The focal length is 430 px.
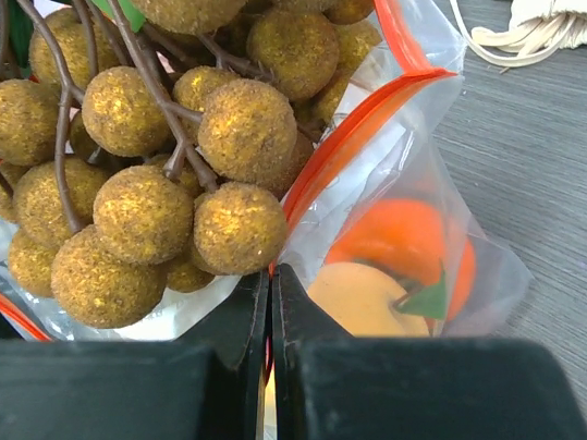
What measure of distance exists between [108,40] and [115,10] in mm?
22

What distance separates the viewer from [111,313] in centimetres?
9.9

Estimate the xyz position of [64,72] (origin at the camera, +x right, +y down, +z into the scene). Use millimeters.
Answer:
(-57, -37, 103)

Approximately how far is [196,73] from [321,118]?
0.05 metres

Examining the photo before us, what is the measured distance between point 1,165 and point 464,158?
0.29 meters

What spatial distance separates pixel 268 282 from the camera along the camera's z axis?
4.70 inches

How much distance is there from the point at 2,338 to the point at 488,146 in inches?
18.86

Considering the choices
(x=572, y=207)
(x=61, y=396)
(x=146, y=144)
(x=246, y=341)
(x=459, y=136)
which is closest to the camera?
(x=61, y=396)

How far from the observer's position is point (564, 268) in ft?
0.84

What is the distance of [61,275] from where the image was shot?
0.323 feet

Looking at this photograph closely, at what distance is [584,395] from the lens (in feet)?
0.75

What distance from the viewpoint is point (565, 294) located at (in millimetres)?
251

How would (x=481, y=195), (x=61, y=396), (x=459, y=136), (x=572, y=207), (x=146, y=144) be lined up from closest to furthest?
(x=61, y=396), (x=146, y=144), (x=572, y=207), (x=481, y=195), (x=459, y=136)

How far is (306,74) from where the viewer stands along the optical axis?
0.390 ft

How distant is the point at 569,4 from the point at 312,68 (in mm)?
273

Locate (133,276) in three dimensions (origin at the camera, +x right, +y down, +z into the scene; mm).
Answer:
(-38, 13, 100)

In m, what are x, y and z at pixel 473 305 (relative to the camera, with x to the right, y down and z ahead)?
(0.113, 0.054, 0.272)

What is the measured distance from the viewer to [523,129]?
304 millimetres

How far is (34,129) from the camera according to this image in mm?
106

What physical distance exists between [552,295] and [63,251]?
0.26 metres

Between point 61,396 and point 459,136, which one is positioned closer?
point 61,396

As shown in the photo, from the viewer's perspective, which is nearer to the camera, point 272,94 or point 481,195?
point 272,94

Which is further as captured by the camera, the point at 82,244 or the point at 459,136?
the point at 459,136
